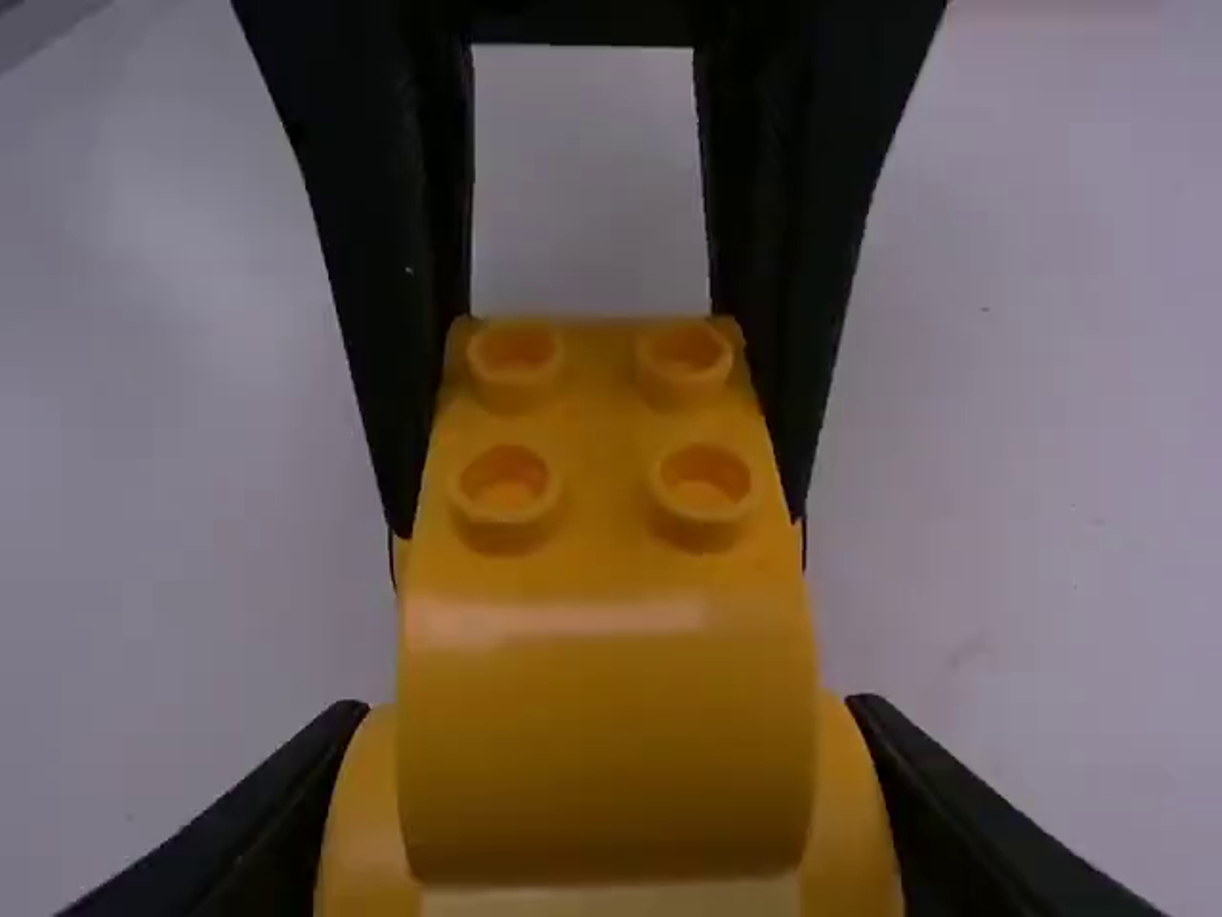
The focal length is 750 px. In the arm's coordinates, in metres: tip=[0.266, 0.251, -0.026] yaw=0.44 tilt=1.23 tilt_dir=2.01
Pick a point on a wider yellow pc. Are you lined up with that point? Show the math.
Wider yellow pc: pixel (365, 841)
Spot straight below the gripper: (618, 742)
Gap right in the image ≈ -0.022 m
Gap up in the image ≈ -0.019 m
Image right, in the arm's axes = (cos(yaw), sin(yaw)) = (cos(0.44), sin(0.44)) = (0.905, 0.426)
Image up, in the arm's axes = (-sin(yaw), cos(yaw)) = (-0.426, 0.905)
Move = gap right × image right + gap up × image up = -0.022 × (0.905, 0.426) + (-0.019) × (-0.426, 0.905) = (-0.012, -0.027) m
Target = tip + move = (0.266, 0.251) + (-0.012, -0.027) = (0.254, 0.224) m
Length of the move = √((-0.012)² + (-0.027)²) = 0.030 m
Lined up (within 0.02 m)? 0.030 ≥ 0.02, so no
